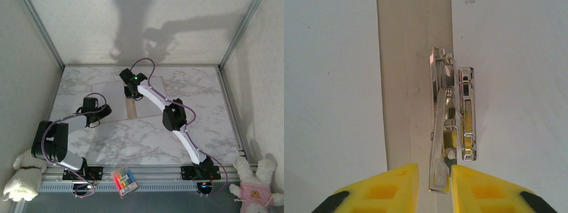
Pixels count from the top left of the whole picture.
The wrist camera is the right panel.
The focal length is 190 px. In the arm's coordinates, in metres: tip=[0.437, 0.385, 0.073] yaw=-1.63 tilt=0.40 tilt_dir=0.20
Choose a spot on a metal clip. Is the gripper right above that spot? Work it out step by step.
Metal clip: at (450, 110)
Going straight down, the gripper lands at: (442, 146)
Error right in the image ~ 0.006 m
Error up in the image ~ 0.027 m
Image right, in the arm's axes = (cos(yaw), sin(yaw)) = (cos(-1.63), sin(-1.63)) = (-0.059, -0.998)
Image up, in the arm's axes = (-sin(yaw), cos(yaw)) = (0.998, -0.059)
Move = error right * image right + error up * image up = 0.006 * (-0.059, -0.998) + 0.027 * (0.998, -0.059) = (0.027, -0.008) m
Target = tip + move = (0.437, 0.385) + (0.027, -0.008) = (0.464, 0.377) m
Distance to move = sqrt(0.027**2 + (-0.008)**2) = 0.028 m
Lined up (within 0.02 m)? 0.028 >= 0.02, so no
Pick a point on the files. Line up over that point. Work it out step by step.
Files: at (331, 81)
Going straight down, the gripper lands at: (442, 146)
Error right in the image ~ -0.090 m
Error up in the image ~ 0.050 m
Image right, in the arm's axes = (cos(yaw), sin(yaw)) = (cos(-1.63), sin(-1.63)) = (-0.059, -0.998)
Image up, in the arm's axes = (-sin(yaw), cos(yaw)) = (0.998, -0.059)
Move = error right * image right + error up * image up = -0.090 * (-0.059, -0.998) + 0.050 * (0.998, -0.059) = (0.055, 0.087) m
Target = tip + move = (0.437, 0.385) + (0.055, 0.087) = (0.492, 0.472) m
Distance to move = sqrt(0.055**2 + 0.087**2) = 0.103 m
Lined up already (within 0.02 m)? 0.103 >= 0.02, so no
